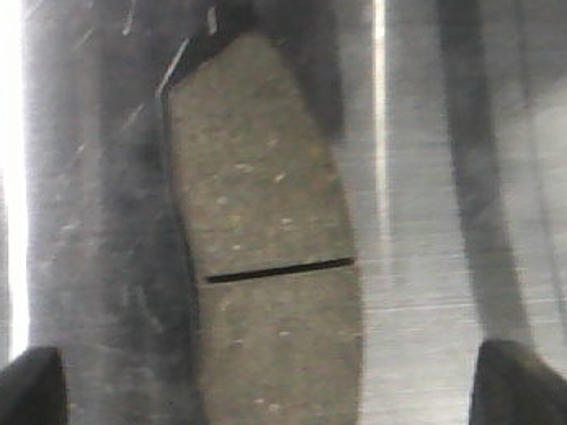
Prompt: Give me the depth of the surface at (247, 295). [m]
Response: 0.168

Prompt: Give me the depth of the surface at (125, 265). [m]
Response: 0.173

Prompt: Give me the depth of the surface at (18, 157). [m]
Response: 0.171

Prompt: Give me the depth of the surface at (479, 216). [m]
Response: 0.182

